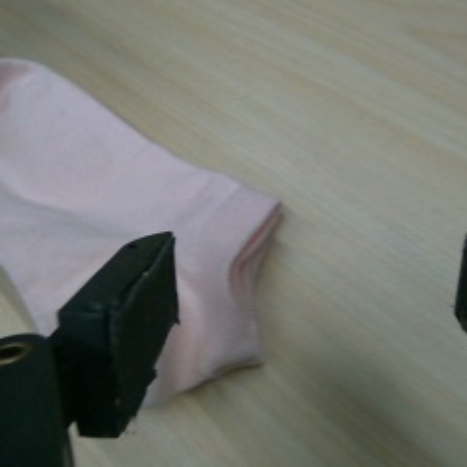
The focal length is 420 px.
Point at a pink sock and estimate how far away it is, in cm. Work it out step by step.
Pixel: (57, 183)
Edges: (34, 320), (140, 135)
Size in the image = √((140 − 34)² + (320 − 135)²) = 213 px
Real size ≈ 8.7 cm
Distance from the camera = focal length × real size / size in the image = 420 × 8.7 / 213 = 17.2 cm
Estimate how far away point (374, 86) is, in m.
0.198
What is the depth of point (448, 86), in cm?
19.3
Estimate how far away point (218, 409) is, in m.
0.144
